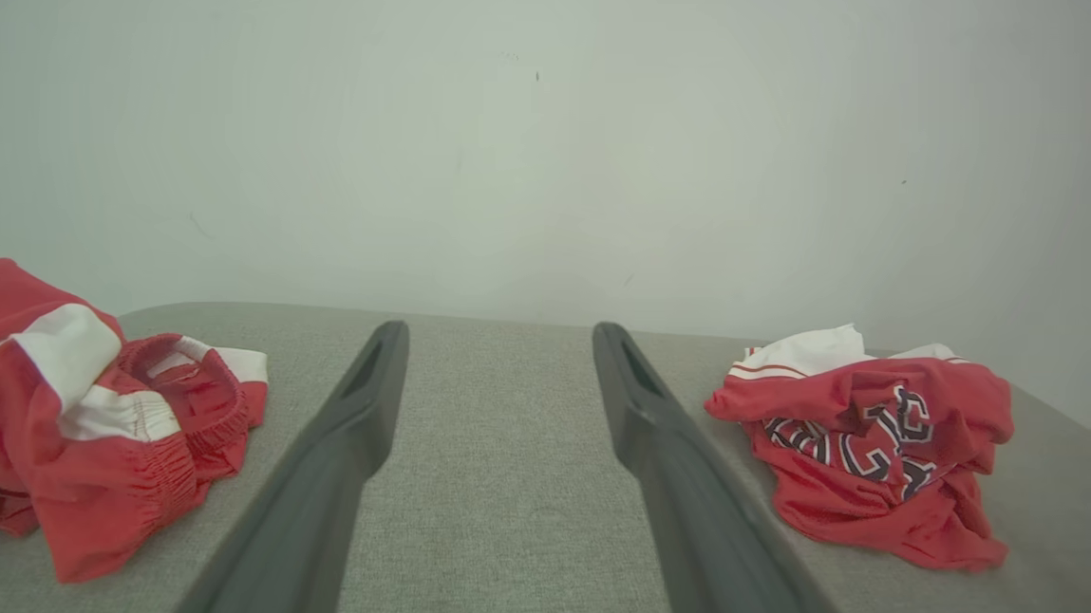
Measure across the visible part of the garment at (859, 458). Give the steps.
Physical size ≈ 11.5 cm
Edge pixels: (841, 542), (882, 358)
Apparent size = √((882 - 841)² + (542 - 358)²) = 189 px
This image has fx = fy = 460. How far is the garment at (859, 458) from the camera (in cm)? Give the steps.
Distance = focal length · physical size / apparent size = 460 · 11.5 / 189 = 28.0 cm
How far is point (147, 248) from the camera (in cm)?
57.6
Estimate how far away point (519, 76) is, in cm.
54.1
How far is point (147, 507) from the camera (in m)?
0.193
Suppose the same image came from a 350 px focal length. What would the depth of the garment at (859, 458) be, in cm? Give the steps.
Distance = focal length · physical size / apparent size = 350 · 11.5 / 189 = 21.3 cm
